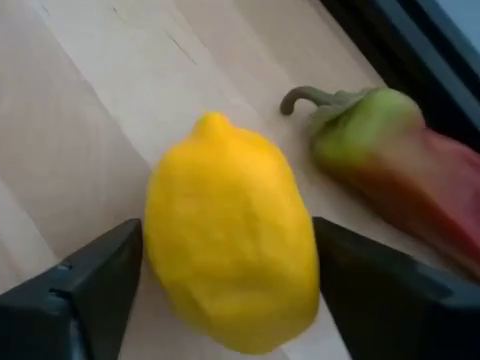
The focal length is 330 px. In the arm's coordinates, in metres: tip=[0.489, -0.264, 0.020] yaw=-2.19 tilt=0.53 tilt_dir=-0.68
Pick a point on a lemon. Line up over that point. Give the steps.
Lemon: pixel (230, 231)
Going straight down, the gripper lands at: (223, 235)
Offset right in the picture ~ -0.001 m
Offset up in the picture ~ 0.000 m
Picture right, in the arm's axes = (cos(yaw), sin(yaw)) = (cos(-2.19), sin(-2.19)) = (-0.580, -0.814)
Picture up, in the arm's axes = (-sin(yaw), cos(yaw)) = (0.814, -0.580)
Move = offset right * picture right + offset up * picture up = -0.001 * (-0.580, -0.814) + 0.000 * (0.814, -0.580) = (0.001, 0.001) m
Goal = tip + move = (0.489, -0.264) + (0.001, 0.001) = (0.490, -0.263) m
Length of the move = sqrt(0.001**2 + 0.001**2) = 0.001 m
Lined up already (within 0.02 m)? 0.001 < 0.02, so yes
